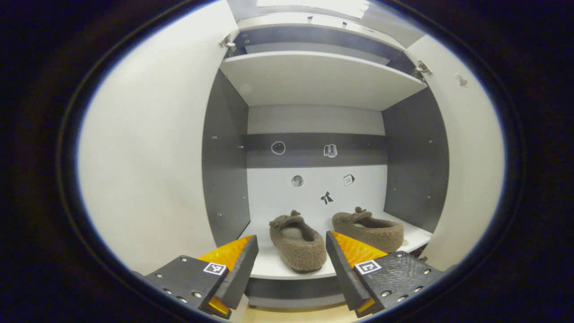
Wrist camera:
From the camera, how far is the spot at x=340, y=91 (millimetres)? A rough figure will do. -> 353 millimeters
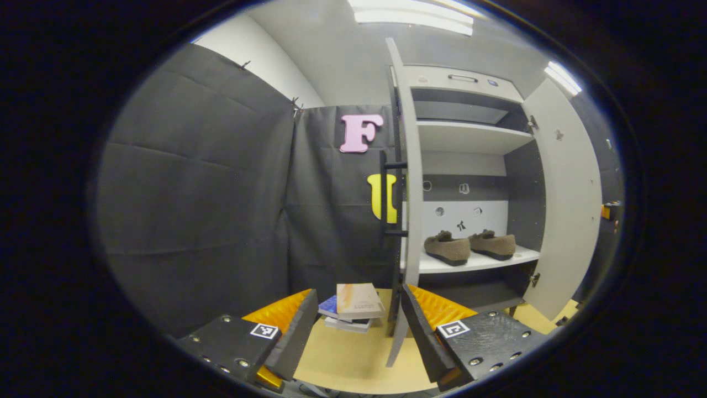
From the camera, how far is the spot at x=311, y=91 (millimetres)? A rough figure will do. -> 2332 millimeters
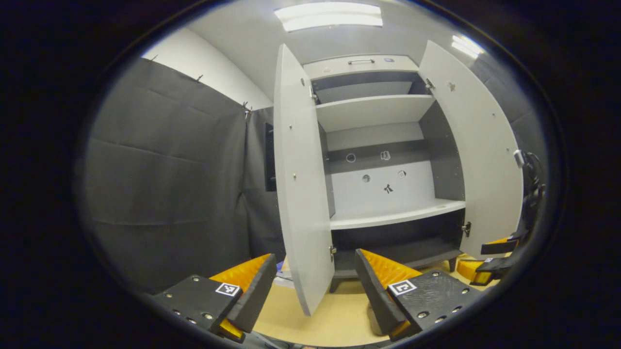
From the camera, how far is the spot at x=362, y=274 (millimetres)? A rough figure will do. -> 111 millimeters
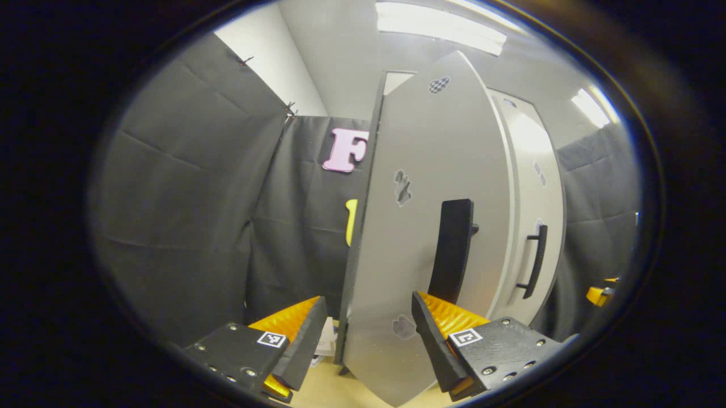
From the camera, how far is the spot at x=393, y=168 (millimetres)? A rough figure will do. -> 315 millimeters
